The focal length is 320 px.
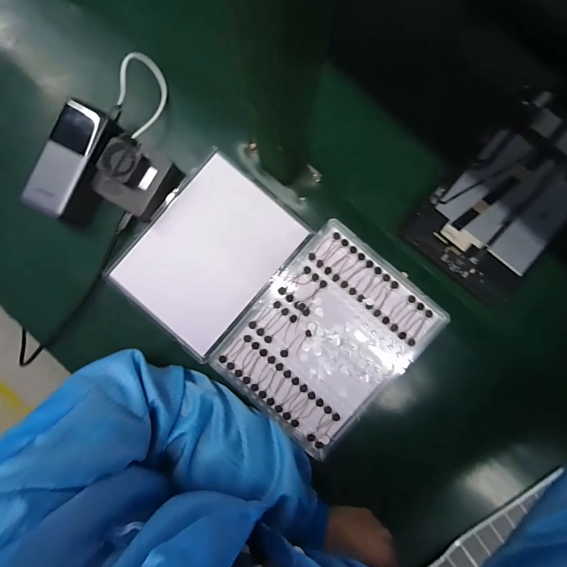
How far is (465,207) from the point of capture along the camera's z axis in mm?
383

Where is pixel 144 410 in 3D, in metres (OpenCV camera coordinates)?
(-0.128, 0.117, 0.294)

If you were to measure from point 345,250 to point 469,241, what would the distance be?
0.515ft

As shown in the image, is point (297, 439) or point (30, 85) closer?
point (297, 439)

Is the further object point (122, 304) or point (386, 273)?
point (122, 304)

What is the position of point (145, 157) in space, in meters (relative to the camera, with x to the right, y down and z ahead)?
(-0.159, -0.145, 0.368)

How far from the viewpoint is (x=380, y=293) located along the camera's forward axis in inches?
13.90

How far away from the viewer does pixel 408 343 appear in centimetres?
34.7

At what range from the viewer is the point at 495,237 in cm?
38.2

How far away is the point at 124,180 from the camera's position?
35.9cm

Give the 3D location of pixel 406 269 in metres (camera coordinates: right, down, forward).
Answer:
(0.150, -0.017, 0.392)

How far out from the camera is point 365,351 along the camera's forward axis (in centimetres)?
35.3

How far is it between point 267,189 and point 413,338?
24.0 cm

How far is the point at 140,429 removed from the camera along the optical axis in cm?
27.8

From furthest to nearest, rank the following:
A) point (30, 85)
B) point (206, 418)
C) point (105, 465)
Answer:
point (30, 85) → point (206, 418) → point (105, 465)

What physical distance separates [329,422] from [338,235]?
0.683ft

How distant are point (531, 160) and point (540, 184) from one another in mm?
32

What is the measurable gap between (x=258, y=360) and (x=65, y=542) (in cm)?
21.3

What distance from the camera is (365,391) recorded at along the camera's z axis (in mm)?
353

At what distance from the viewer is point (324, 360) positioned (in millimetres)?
356

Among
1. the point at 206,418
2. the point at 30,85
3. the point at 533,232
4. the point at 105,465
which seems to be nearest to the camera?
the point at 105,465

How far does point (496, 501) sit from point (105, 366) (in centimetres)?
47.7

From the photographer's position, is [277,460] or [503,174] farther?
[503,174]
